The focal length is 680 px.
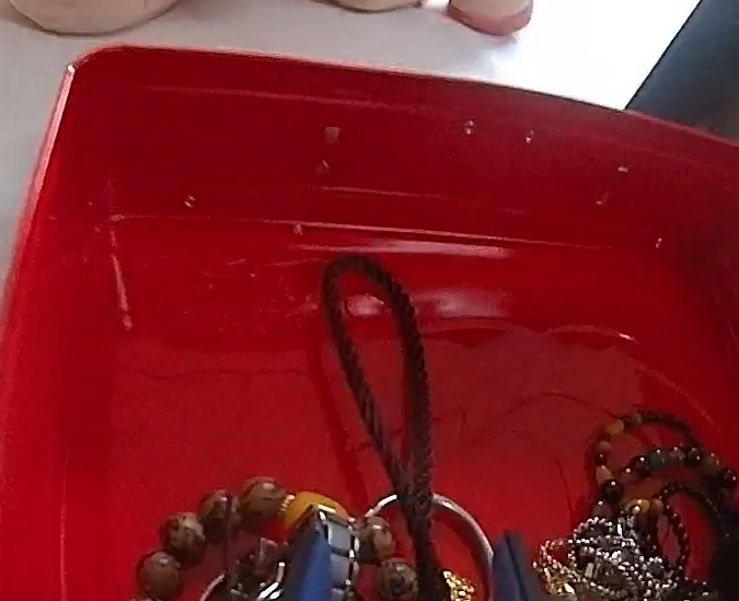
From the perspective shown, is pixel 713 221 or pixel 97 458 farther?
pixel 713 221

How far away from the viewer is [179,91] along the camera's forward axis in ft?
0.56

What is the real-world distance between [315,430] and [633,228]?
5.81 inches

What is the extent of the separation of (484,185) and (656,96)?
0.397 ft

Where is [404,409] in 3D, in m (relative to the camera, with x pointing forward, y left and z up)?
(0.194, -0.010, -0.032)

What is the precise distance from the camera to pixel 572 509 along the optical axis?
189 mm

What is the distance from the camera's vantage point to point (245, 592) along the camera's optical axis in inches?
5.60

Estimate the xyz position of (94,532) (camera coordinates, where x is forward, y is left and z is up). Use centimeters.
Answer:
(15.1, 6.9, -5.6)

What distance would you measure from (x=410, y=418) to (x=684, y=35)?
0.675ft

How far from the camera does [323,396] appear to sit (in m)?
0.19

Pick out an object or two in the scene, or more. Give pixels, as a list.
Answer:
- red tray (56, 285)
- black cord charm (408, 460)

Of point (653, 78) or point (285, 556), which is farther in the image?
point (653, 78)

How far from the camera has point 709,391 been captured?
23.2cm

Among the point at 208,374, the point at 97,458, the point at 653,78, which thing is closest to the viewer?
the point at 97,458

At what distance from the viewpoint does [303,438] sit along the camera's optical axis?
0.18 m

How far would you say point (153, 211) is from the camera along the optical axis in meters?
0.20

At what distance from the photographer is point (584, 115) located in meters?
0.20
